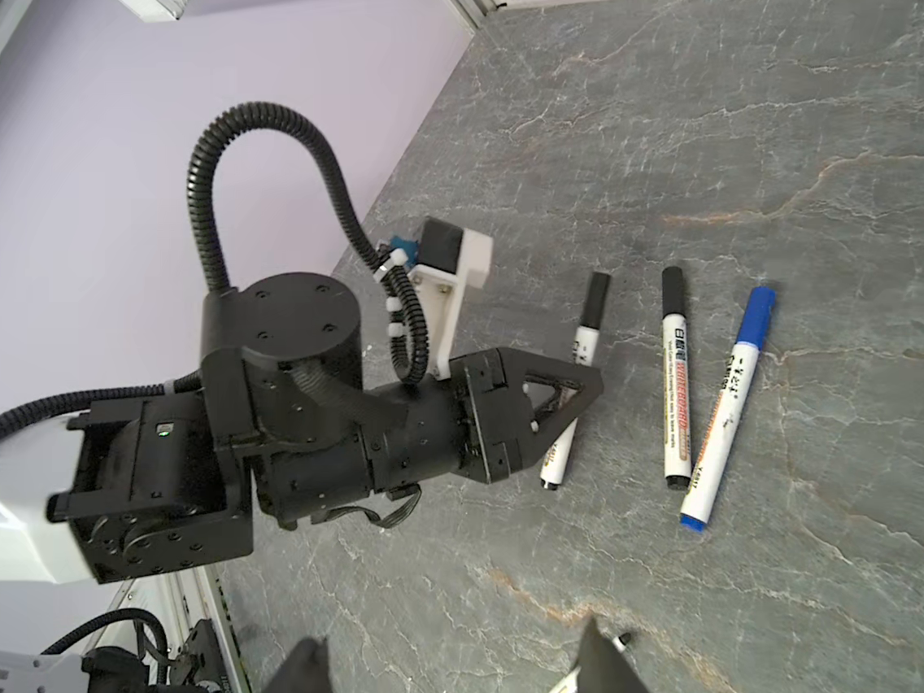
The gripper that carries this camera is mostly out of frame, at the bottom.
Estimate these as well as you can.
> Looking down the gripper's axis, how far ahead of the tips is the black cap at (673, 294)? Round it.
Along where the gripper points, the separation between its tips and the black cap at (673, 294) is 28 centimeters.
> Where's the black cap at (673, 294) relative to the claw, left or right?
Aligning the TCP with the black cap at (673, 294) requires a shift to the right.
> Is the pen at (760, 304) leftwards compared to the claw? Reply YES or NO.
NO
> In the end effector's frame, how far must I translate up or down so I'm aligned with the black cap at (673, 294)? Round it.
The gripper's vertical error to the black cap at (673, 294), expressed in its own frame, is 4 centimeters down.
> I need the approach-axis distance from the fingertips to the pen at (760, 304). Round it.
Looking down the gripper's axis, the fingertips are behind the pen at (760, 304) by 24 centimeters.
